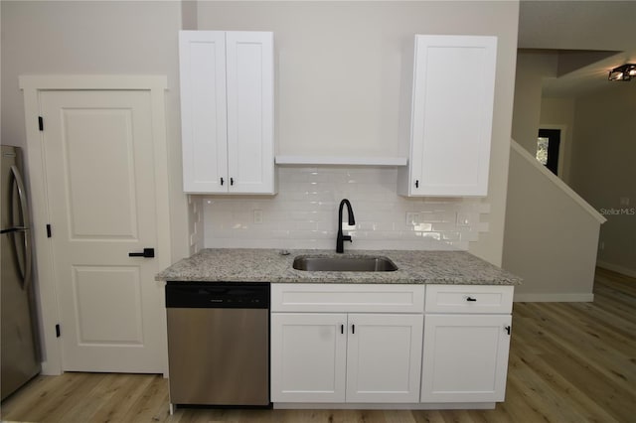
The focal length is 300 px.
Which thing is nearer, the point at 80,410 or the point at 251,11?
the point at 80,410

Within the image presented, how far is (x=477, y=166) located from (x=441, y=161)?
24cm

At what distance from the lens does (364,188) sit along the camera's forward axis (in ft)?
7.80

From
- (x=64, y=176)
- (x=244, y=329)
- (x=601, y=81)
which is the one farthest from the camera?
(x=601, y=81)

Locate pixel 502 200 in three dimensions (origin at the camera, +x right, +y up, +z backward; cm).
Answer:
(147, 9, -240)

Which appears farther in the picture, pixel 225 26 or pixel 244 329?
pixel 225 26

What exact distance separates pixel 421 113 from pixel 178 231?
1833 mm

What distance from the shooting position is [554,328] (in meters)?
2.97

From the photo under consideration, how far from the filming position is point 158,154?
6.80 feet

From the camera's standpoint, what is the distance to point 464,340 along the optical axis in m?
1.79

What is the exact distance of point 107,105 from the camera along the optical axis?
2.04m

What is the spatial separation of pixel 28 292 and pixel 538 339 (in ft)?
13.6

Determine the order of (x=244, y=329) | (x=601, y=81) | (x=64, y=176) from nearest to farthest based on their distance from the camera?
(x=244, y=329)
(x=64, y=176)
(x=601, y=81)

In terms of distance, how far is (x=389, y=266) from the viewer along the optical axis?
221 cm

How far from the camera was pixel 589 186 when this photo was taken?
525 centimetres

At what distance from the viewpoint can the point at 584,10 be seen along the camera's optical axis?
8.52 feet

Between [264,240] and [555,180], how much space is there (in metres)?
3.39

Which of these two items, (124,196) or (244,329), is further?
(124,196)

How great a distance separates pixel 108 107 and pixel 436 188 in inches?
90.1

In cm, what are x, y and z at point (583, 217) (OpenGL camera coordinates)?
(312, -8, -354)

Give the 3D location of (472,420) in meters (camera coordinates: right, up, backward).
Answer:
(0.94, -1.28, -1.84)

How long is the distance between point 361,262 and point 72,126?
225 centimetres

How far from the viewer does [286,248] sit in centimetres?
240
